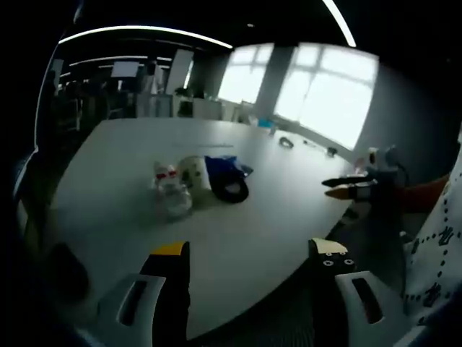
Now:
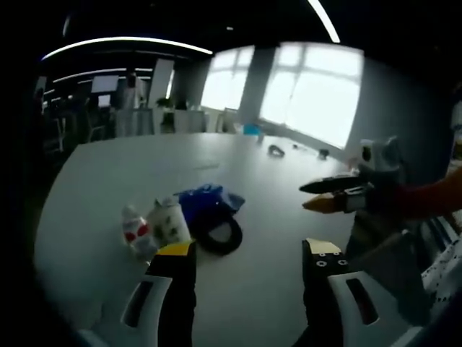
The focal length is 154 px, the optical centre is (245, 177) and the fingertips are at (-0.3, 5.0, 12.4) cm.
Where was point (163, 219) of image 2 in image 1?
[190, 165]
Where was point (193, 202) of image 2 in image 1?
[212, 163]
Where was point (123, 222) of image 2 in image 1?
[155, 168]
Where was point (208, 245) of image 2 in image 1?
[222, 195]
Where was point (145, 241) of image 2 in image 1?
[171, 184]
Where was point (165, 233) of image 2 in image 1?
[191, 175]
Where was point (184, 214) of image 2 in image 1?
[206, 167]
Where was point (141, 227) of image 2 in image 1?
[170, 171]
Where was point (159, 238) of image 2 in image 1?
[185, 179]
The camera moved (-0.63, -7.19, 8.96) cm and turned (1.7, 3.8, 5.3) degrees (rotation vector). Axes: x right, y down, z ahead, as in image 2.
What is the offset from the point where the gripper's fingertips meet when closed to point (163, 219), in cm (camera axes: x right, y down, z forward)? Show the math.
Same point in image 1: (190, 165)
Lens distortion: too large to triangulate
Depth: about 21.3 cm
Right of the camera: about -13.1 cm
Down from the camera: about 6.6 cm
Offset = (right, down, depth) - fingertips = (-13.1, 6.6, 21.3) - (-0.3, 5.0, 12.4) = (-12.8, 1.6, 8.9) cm
Between the fingers? no
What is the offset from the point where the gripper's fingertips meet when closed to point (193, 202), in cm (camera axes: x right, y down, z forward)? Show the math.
Same point in image 1: (212, 163)
Lens distortion: small
Corrected for the turn = (212, 163) rotated by (-1.7, -3.8, -5.3) degrees = (200, 171)
Shift in y = 171 - 202 = -31 px
Pixels from centre = 171 - 177 = -6 px
Depth = (focal length * move down - pixels from centre * move ahead) / shift = (154 * (-7.19) - (-6) * 8.96) / (-31) = (-1107.26 - (-53.76)) / (-31) = -1053.5 / (-31) = 34.0 cm
Right of the camera: about -12.3 cm
Down from the camera: about 5.7 cm
Offset = (right, down, depth) - fingertips = (-12.3, 5.7, 34.0) - (-0.3, 5.0, 12.4) = (-12.0, 0.7, 21.6) cm
Between the fingers? no
